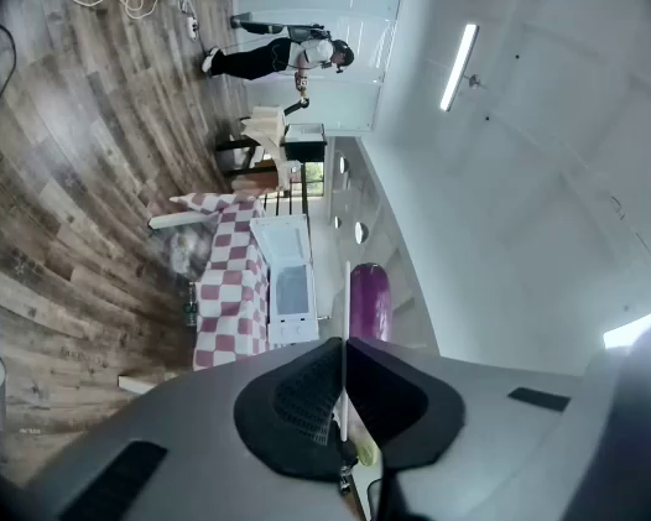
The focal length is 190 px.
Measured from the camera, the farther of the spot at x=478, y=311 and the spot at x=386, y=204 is the spot at x=386, y=204.
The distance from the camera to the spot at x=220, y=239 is 0.8 metres.
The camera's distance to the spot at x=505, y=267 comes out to 2.0 metres.
